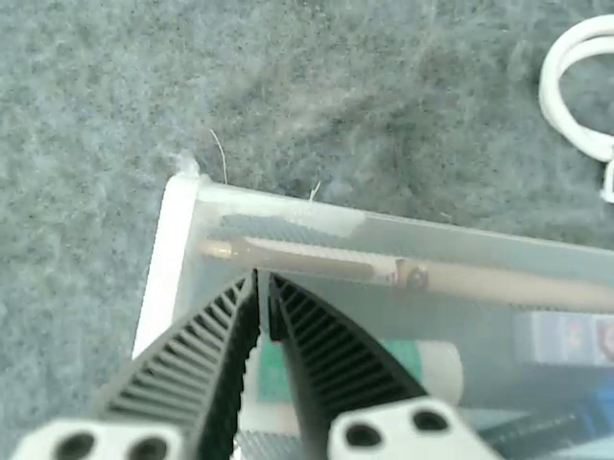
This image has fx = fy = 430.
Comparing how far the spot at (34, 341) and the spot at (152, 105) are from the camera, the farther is the spot at (152, 105).
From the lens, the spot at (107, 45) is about 8 inches away.
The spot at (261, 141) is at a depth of 7 inches.
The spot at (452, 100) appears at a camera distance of 7 inches.
